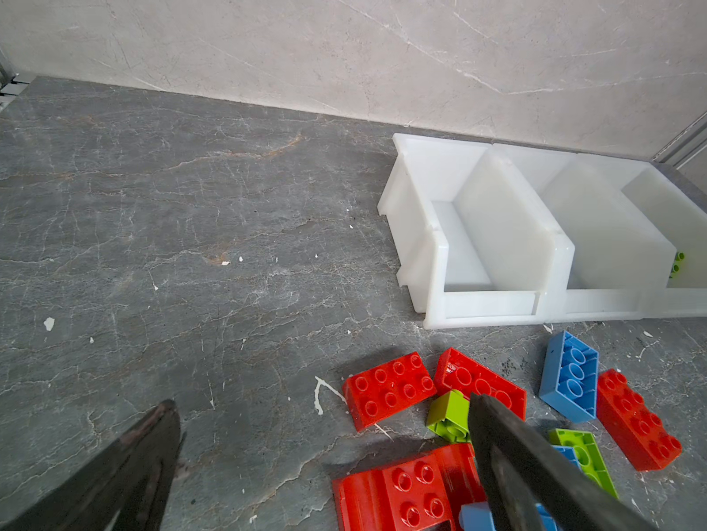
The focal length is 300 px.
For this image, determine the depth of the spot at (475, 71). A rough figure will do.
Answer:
About 475mm from the camera.
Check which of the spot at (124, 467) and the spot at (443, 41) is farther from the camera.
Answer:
the spot at (443, 41)
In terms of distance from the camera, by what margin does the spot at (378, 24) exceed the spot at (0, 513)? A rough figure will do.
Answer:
Something like 253mm.
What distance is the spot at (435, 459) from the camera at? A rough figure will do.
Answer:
203mm or so.
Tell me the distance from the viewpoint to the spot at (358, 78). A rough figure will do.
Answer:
Roughly 451mm.
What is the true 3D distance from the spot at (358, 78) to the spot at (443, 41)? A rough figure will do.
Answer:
About 130mm apart.
